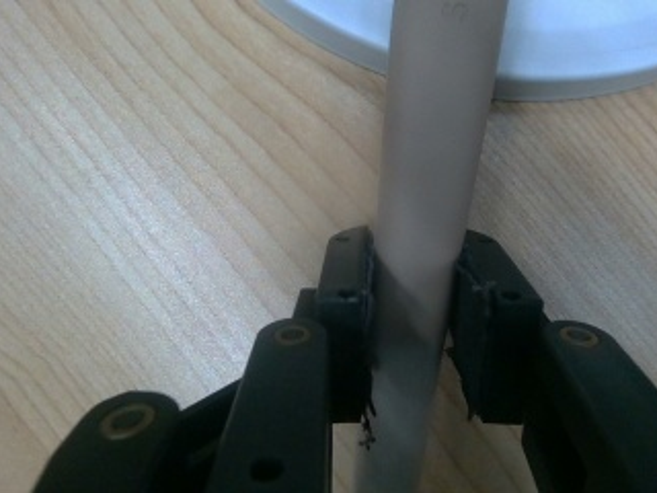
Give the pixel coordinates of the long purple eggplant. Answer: no long purple eggplant in this image
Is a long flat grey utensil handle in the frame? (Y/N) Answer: Y
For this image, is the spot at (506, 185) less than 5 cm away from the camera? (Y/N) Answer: N
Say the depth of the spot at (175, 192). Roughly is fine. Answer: approx. 12 cm
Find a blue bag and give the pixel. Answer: no blue bag in view
